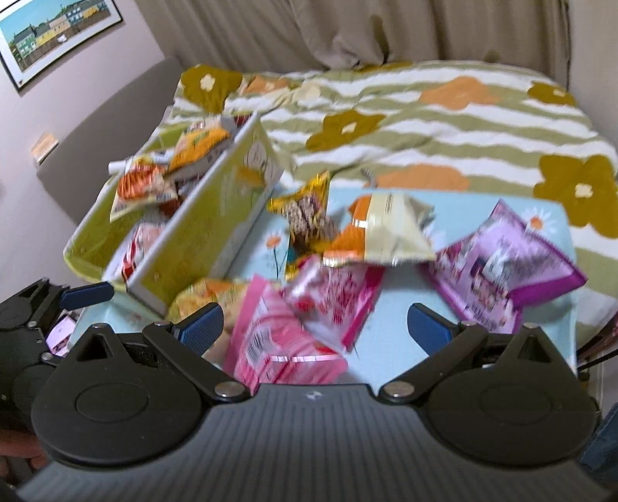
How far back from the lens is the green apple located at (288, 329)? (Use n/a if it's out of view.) n/a
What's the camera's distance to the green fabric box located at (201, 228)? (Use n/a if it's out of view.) 0.301m
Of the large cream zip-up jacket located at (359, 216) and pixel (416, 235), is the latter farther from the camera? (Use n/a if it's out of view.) n/a
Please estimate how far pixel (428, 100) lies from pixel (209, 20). 1.237m
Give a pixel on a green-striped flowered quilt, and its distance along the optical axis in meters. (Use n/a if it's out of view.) (425, 116), 0.721m
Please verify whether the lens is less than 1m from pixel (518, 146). Yes
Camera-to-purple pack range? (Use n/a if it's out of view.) 0.178m
